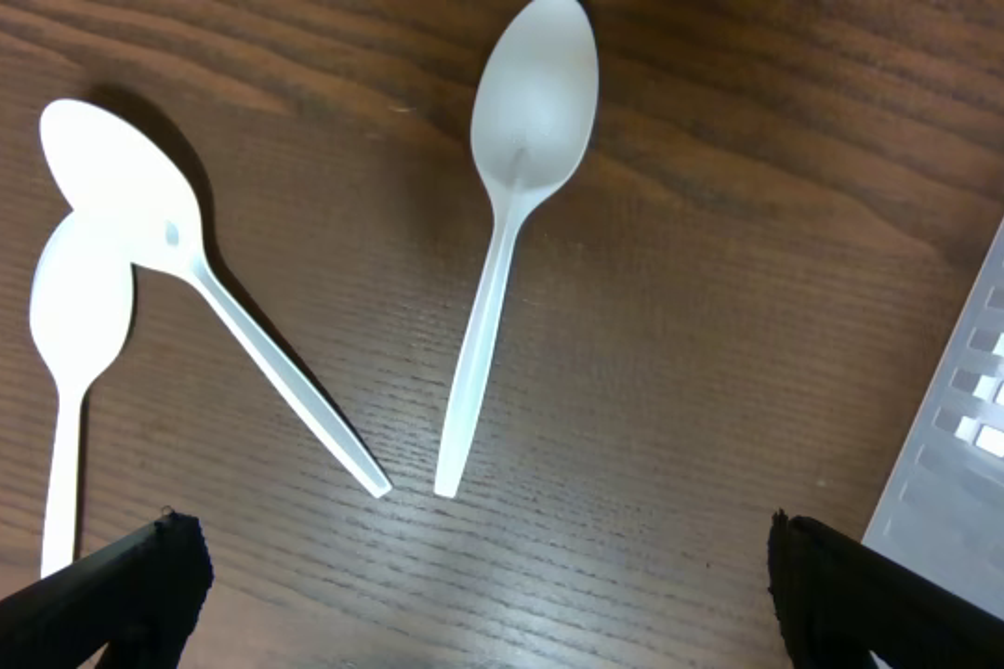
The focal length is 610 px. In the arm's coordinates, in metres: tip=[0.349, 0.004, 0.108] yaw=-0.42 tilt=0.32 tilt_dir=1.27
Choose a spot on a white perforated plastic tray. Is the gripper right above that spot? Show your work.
White perforated plastic tray: pixel (969, 523)
Going straight down, the gripper lands at: (492, 385)
Error right in the image: about 0.141 m
Error up in the image: about -0.030 m
Image right, in the arm's axes = (cos(yaw), sin(yaw)) = (cos(-0.42), sin(-0.42)) = (0.913, -0.408)
Image up, in the arm's axes = (-sin(yaw), cos(yaw)) = (0.408, 0.913)
Move = error right * image right + error up * image up = 0.141 * (0.913, -0.408) + (-0.030) * (0.408, 0.913) = (0.116, -0.085) m
Goal = tip + move = (0.349, 0.004) + (0.116, -0.085) = (0.465, -0.081) m
Distance to move = sqrt(0.116^2 + (-0.085)^2) = 0.144 m
Lined up (within 0.02 m)? 0.144 >= 0.02, so no
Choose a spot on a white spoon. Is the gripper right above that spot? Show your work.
White spoon: pixel (80, 298)
Going straight down, the gripper lands at: (492, 385)
Error right in the image: about -0.147 m
Error up in the image: about 0.031 m
Image right, in the arm's axes = (cos(yaw), sin(yaw)) = (cos(-0.42), sin(-0.42)) = (0.913, -0.408)
Image up, in the arm's axes = (-sin(yaw), cos(yaw)) = (0.408, 0.913)
Move = error right * image right + error up * image up = -0.147 * (0.913, -0.408) + 0.031 * (0.408, 0.913) = (-0.122, 0.088) m
Goal = tip + move = (0.349, 0.004) + (-0.122, 0.088) = (0.227, 0.092) m
Distance to move = sqrt((-0.122)^2 + 0.088^2) = 0.150 m
Lined up (within 0.02 m)? 0.150 >= 0.02, so no
